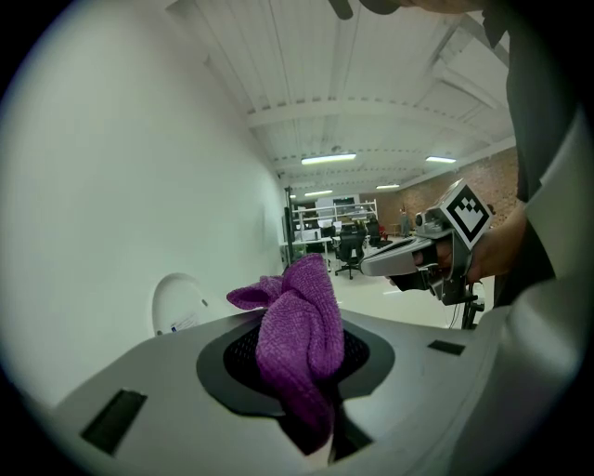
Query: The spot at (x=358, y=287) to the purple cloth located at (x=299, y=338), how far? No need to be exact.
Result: approximately 8 ft
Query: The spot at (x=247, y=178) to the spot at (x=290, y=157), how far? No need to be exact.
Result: approximately 7 ft
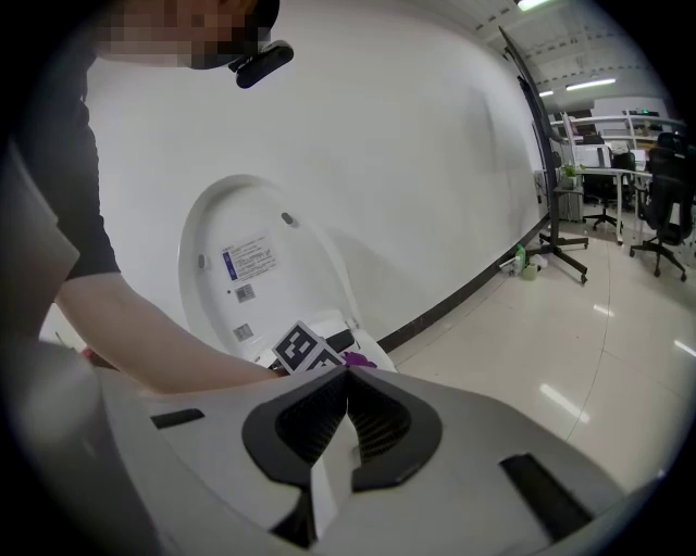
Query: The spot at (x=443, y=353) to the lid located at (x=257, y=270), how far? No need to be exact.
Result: approximately 3 ft
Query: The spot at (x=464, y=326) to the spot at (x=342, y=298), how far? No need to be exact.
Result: approximately 3 ft
